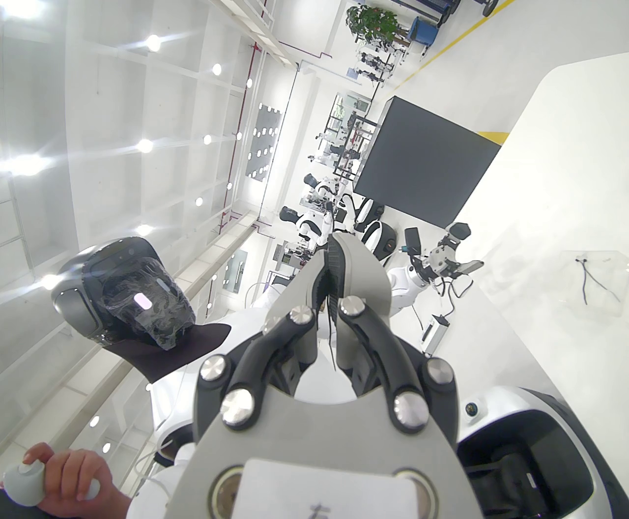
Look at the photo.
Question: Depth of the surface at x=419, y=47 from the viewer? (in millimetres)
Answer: 4836mm.

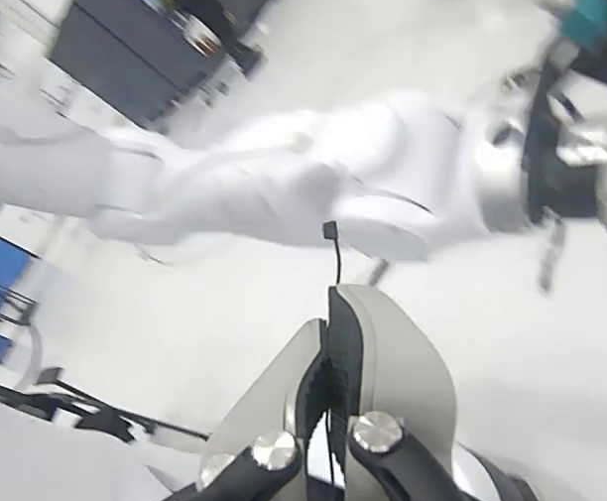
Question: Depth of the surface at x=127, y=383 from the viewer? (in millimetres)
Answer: 2533mm.

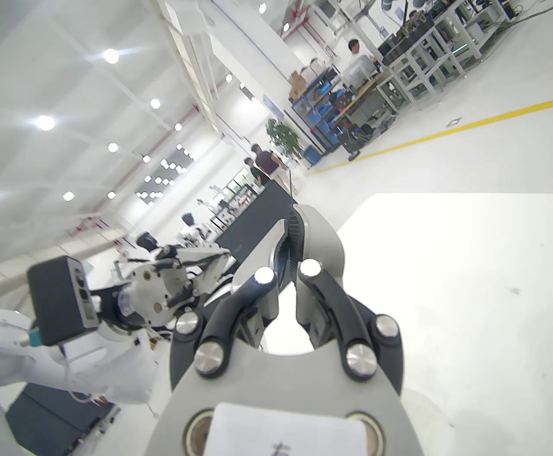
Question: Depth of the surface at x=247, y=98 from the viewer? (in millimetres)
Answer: 6349mm.

